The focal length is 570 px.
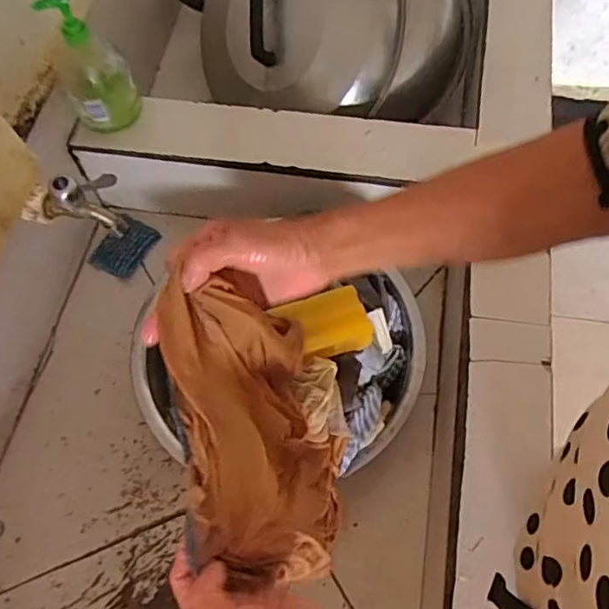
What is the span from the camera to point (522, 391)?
1.958 feet

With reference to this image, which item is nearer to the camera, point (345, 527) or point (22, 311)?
point (345, 527)

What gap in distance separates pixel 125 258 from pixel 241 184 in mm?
203

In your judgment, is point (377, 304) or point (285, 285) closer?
point (285, 285)

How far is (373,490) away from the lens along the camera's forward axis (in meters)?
0.690

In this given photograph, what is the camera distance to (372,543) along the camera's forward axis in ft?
2.151

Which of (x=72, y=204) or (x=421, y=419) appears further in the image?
(x=421, y=419)

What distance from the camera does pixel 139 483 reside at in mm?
707

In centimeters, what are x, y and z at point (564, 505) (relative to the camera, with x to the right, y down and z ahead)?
(15.2, 11.7, 31.9)

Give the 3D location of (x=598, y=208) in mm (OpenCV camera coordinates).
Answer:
(177, -58, 342)

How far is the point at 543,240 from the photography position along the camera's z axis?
37.0 cm

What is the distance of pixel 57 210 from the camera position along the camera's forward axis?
61.6cm

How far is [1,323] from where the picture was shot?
0.732 metres

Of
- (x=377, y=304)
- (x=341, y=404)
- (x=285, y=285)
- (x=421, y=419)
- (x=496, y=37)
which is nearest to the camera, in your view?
(x=285, y=285)

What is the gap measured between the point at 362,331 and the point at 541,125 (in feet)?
1.371

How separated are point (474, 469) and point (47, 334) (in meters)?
0.586

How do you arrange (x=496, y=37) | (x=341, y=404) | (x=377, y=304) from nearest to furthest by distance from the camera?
(x=341, y=404) < (x=377, y=304) < (x=496, y=37)

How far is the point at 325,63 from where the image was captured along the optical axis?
81.2cm

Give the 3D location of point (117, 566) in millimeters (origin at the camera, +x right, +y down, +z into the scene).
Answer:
(-223, 312, 659)

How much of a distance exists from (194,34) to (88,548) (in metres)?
0.863

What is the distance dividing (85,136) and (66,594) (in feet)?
1.916

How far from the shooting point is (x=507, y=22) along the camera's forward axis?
824 mm

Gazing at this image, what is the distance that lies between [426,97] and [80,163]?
1.660ft
